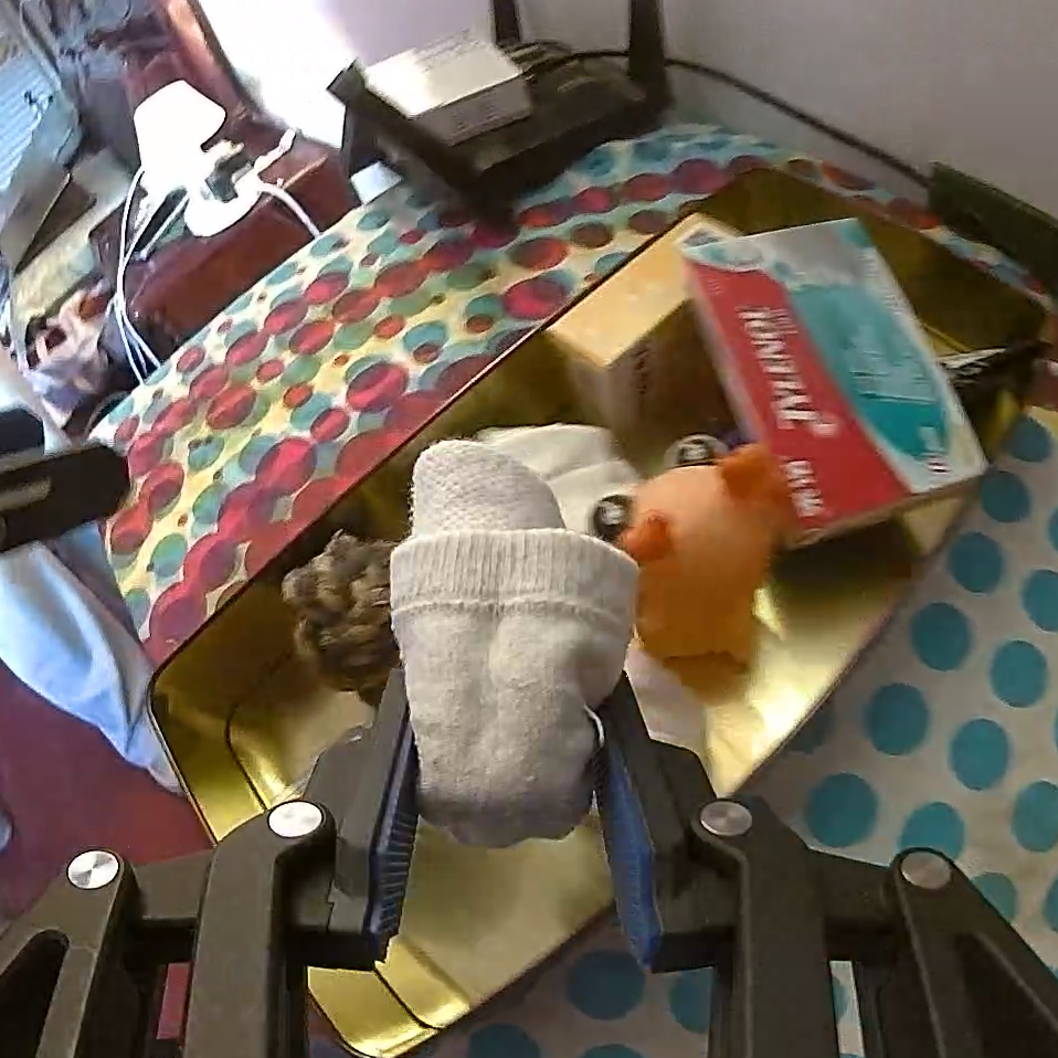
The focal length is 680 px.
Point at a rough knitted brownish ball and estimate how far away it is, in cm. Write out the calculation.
Pixel: (336, 596)
Edges: (337, 532), (343, 689)
Size in the image = √((343 - 337)² + (689 - 532)²) = 157 px
Actual size ≈ 5.0 cm
Distance = focal length × actual size / size in the image = 680 × 5.0 / 157 = 21.7 cm
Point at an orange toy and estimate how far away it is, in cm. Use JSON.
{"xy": [704, 527], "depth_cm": 16.2}
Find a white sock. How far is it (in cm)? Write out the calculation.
Pixel: (514, 612)
Edges: (394, 623), (619, 679)
Size in the image = √((619 - 394)² + (679 - 623)²) = 232 px
Actual size ≈ 3.7 cm
Distance = focal length × actual size / size in the image = 680 × 3.7 / 232 = 10.8 cm
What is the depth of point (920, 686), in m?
0.192
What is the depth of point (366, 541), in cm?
21.9
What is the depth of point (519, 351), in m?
0.238
